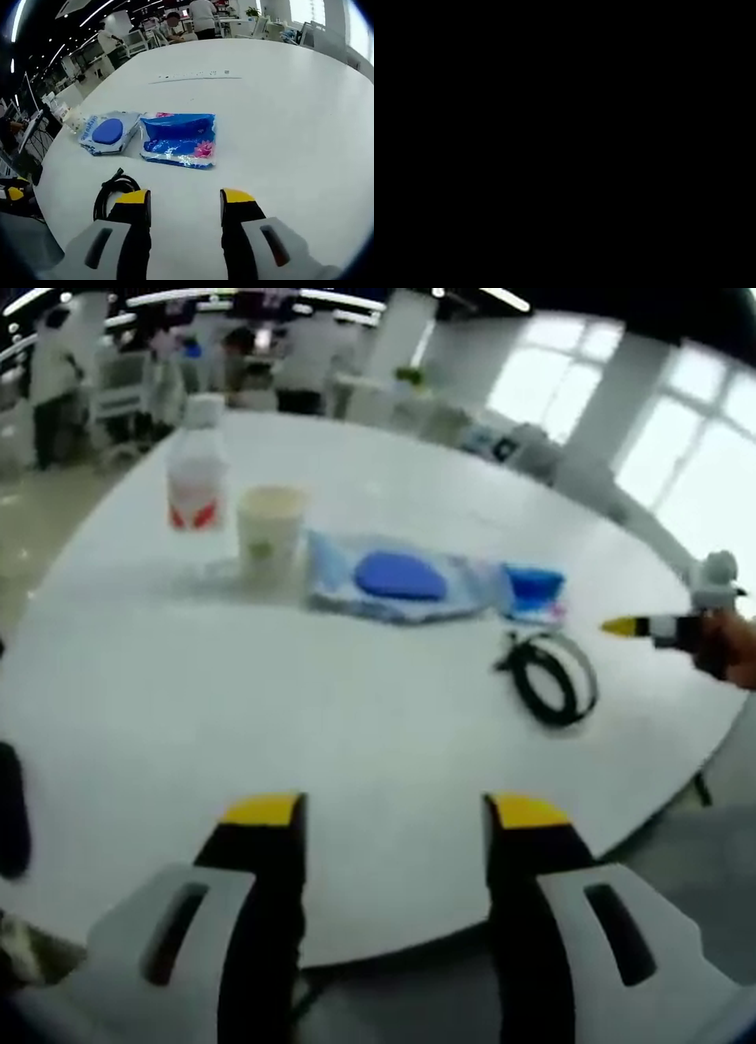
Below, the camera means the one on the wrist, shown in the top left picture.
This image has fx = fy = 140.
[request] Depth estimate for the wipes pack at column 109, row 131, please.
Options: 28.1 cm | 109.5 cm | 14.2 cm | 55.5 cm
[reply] 28.1 cm
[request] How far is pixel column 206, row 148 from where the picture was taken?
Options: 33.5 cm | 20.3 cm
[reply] 20.3 cm
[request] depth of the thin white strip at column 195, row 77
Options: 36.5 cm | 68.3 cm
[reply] 36.5 cm
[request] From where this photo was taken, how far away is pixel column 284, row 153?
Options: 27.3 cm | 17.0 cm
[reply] 17.0 cm
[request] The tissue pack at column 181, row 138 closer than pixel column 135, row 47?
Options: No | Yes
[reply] Yes
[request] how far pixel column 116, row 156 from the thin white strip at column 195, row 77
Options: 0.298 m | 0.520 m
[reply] 0.298 m
